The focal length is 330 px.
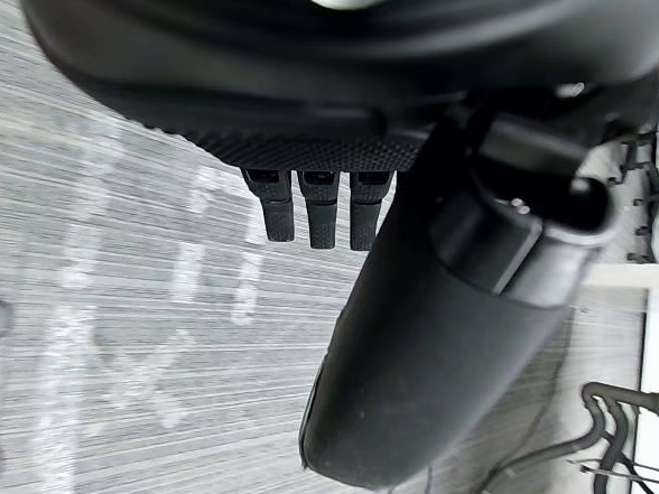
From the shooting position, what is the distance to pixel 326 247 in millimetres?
190

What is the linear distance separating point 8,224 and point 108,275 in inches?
5.30

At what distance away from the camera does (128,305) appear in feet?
1.83

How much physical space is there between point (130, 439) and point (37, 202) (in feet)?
1.29

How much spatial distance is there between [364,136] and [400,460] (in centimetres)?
6.6

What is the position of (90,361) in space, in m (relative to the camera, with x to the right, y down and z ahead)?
(-0.369, 0.177, 0.525)

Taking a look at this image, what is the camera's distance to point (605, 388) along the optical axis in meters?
0.96

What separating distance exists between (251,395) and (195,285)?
25.5 centimetres

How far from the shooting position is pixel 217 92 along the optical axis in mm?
49

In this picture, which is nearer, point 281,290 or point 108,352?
point 108,352

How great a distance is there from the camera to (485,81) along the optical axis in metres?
0.04

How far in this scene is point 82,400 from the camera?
516 mm

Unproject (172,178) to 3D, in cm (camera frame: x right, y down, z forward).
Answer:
(-27.1, -11.7, 60.2)

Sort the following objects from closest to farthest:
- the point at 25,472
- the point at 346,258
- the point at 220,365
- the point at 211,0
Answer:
1. the point at 211,0
2. the point at 25,472
3. the point at 220,365
4. the point at 346,258

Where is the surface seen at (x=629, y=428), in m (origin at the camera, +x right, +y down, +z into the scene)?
(0.879, 0.531, 0.907)

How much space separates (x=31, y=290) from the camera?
48.6 centimetres

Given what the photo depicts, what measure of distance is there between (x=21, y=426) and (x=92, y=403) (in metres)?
0.09

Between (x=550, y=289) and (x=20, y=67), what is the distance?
64.3 centimetres

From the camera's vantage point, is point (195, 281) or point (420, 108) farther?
point (195, 281)

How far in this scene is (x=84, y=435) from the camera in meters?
0.51

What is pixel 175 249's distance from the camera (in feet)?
1.98

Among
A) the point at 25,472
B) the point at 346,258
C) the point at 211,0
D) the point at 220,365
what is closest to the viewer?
the point at 211,0
